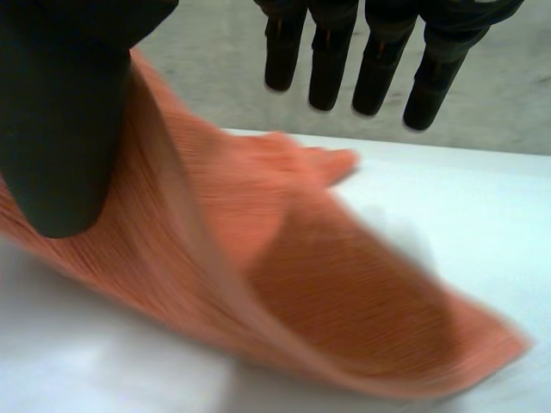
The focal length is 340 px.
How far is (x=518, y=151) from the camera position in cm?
52.4

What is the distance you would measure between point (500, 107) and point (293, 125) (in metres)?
0.326

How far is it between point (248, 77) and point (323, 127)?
0.162 meters

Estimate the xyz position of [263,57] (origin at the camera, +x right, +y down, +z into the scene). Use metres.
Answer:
(-0.016, -0.255, 0.589)

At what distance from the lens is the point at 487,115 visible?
51.9cm

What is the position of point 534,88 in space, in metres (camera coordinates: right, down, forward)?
(0.381, -0.168, 0.489)

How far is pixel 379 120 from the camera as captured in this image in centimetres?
56.7

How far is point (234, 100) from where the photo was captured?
63.0cm

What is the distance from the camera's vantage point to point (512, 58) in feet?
1.589

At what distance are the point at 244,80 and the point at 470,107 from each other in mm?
375

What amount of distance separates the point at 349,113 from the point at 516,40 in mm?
248

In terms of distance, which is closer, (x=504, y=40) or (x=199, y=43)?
(x=504, y=40)

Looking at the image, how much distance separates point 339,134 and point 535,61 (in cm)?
29.2

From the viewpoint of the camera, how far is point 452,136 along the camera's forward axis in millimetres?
543

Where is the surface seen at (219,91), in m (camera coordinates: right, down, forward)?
(-0.100, -0.210, 0.634)

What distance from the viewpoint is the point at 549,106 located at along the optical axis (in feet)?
1.613

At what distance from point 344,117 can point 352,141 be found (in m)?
0.047

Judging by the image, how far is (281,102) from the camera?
0.606 meters

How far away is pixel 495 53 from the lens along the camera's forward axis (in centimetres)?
48.8
